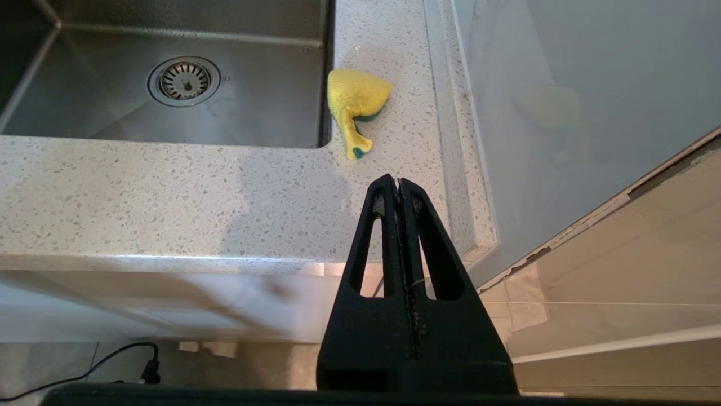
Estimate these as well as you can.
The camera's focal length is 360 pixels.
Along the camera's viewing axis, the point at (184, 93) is 595 millimeters out.
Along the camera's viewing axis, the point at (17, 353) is 1005 millimeters out.
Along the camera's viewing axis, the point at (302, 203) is 305 millimeters out.
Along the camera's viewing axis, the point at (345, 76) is 293 millimeters out.
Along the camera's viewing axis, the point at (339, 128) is 336 millimeters out.
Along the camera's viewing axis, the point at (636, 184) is 144 millimeters out.
